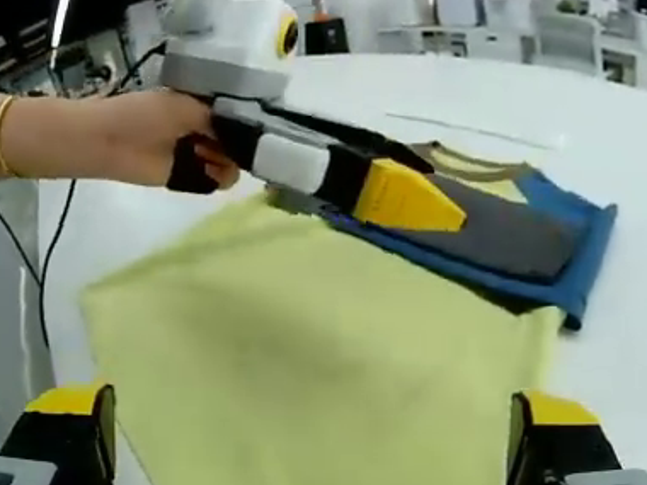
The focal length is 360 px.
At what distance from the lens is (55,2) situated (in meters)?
3.126

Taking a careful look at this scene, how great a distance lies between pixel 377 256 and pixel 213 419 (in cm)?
17.2

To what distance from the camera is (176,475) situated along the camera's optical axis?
158mm

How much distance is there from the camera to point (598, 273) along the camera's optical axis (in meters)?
0.220

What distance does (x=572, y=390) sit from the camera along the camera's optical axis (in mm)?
158

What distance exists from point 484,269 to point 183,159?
0.219 meters

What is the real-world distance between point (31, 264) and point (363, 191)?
48.1 cm

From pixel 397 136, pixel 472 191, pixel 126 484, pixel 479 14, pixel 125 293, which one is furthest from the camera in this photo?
pixel 479 14

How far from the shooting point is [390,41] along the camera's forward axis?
263.8cm

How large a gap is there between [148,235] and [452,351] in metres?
0.336

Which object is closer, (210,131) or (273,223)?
(210,131)

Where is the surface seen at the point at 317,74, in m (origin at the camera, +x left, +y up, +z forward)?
(0.014, 0.509, 1.009)

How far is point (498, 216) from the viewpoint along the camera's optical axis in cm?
29.1

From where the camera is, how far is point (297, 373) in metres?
0.209

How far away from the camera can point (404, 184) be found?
6.84 inches

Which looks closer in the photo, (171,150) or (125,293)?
(171,150)

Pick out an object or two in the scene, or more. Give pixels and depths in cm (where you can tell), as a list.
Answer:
- black cable [41,298]
- yellow cloth [319,368]: 21.0 cm

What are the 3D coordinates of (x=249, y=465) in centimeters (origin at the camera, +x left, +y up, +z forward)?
(3.7, -11.9, 16.2)
